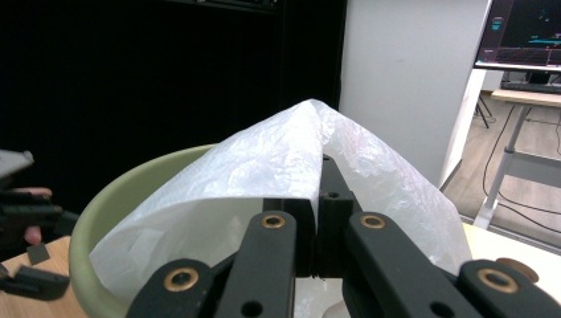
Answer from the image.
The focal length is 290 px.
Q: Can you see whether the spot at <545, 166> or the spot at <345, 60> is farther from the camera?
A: The spot at <345, 60>
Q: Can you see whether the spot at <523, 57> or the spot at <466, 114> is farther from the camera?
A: The spot at <466, 114>
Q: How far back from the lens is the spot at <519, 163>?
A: Roughly 5.1 feet
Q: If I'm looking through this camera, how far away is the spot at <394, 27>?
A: Roughly 5.4 feet
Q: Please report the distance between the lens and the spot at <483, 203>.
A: Roughly 5.7 feet
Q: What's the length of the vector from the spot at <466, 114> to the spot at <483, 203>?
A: Roughly 1.9 feet
